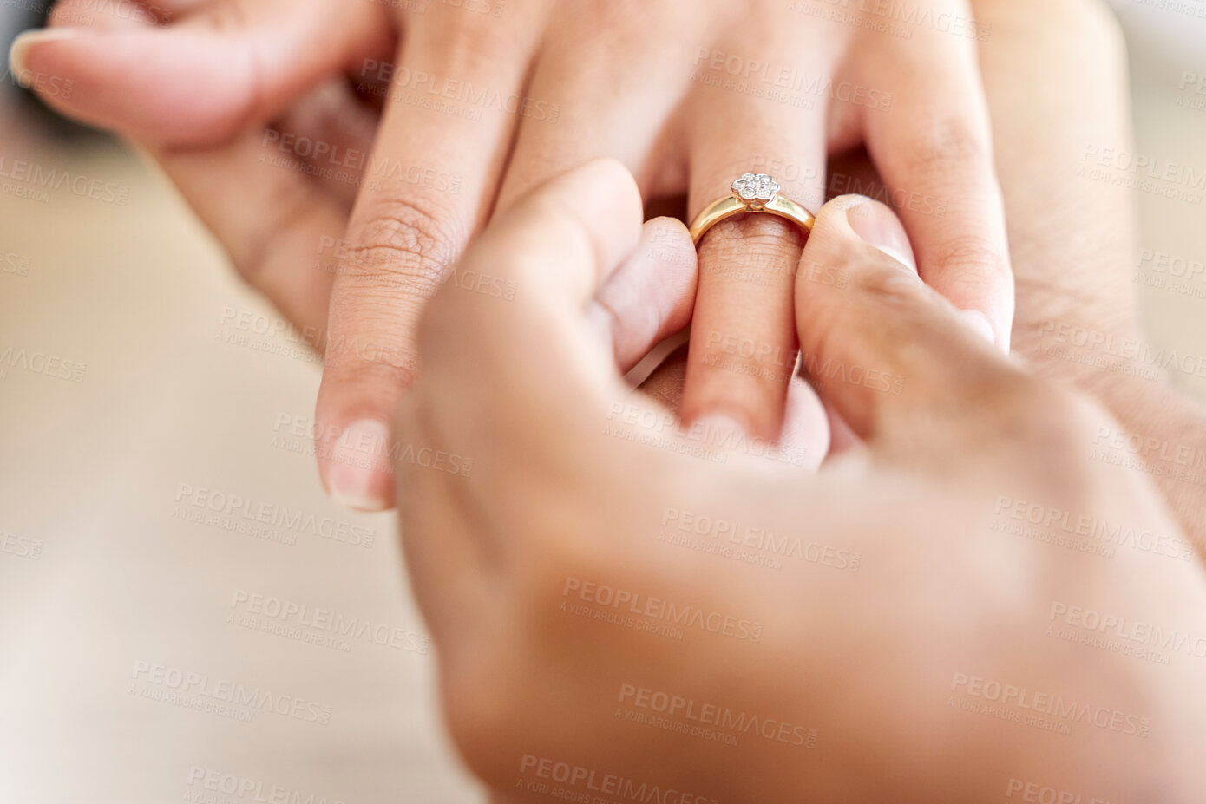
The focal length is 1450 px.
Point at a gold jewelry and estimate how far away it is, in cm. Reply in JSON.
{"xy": [751, 202], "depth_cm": 25.2}
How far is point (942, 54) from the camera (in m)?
0.278
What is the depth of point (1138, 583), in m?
0.162
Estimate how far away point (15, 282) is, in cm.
33.0
